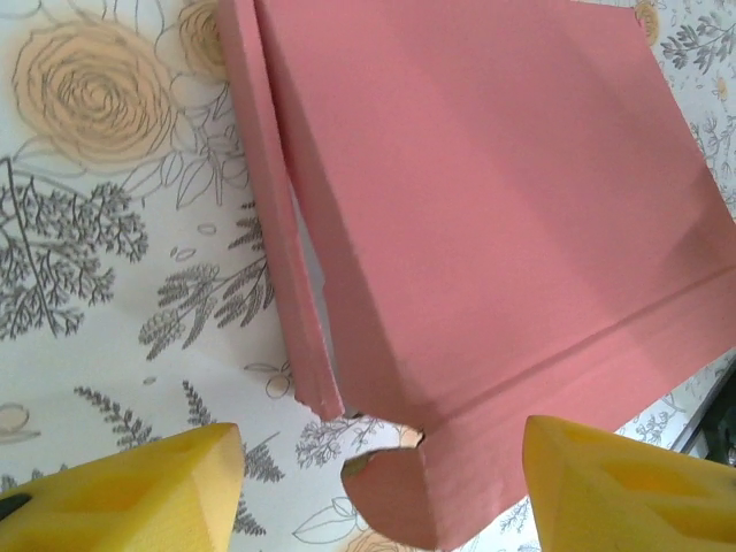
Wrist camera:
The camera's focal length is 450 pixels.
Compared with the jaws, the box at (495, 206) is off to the right.
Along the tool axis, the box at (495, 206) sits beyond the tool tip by 2.5 in.
